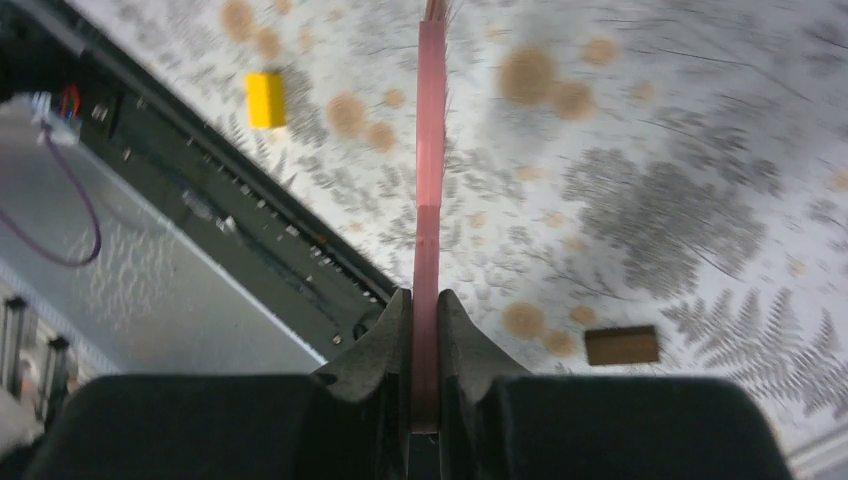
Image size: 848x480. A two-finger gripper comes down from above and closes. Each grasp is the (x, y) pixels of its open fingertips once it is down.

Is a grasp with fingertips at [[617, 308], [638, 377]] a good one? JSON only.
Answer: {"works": true}

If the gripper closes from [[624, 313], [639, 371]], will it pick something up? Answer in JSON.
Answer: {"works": true}

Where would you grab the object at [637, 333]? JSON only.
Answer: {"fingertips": [[616, 319], [625, 367]]}

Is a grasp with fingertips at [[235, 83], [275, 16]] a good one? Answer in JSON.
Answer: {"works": false, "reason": "misses"}

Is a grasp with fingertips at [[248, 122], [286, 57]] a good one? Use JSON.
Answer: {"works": true}

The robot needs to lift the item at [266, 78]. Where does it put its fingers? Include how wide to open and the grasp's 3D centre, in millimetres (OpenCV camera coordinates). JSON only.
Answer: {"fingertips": [[263, 131], [279, 66]], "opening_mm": 69, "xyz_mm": [-157, -145, 431]}

